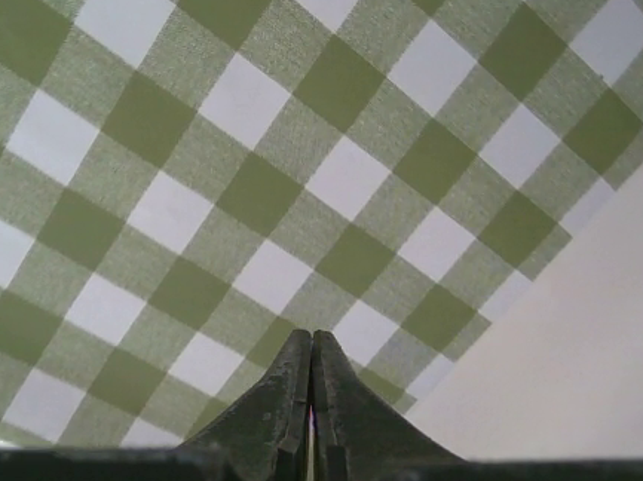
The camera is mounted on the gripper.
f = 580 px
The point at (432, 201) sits 23.7 centimetres from the camera.
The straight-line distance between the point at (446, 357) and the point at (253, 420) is 19.5 centimetres.
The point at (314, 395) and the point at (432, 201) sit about 14.9 centimetres from each other.
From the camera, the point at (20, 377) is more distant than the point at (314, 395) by 13.7 centimetres.
